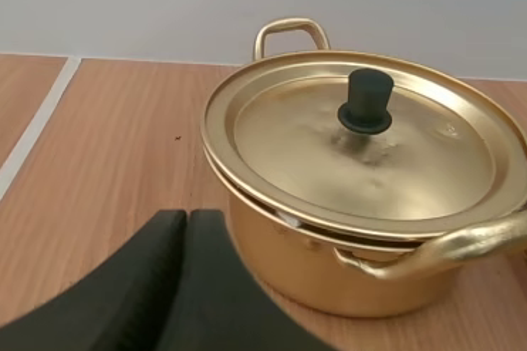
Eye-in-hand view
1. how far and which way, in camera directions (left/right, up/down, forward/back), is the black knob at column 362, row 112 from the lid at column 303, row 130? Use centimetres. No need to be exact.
right 3; up 1; back 1
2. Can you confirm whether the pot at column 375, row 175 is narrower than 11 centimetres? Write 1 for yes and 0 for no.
0
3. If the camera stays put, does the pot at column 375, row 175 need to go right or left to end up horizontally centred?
left
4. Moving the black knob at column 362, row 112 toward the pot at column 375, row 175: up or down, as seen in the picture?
down
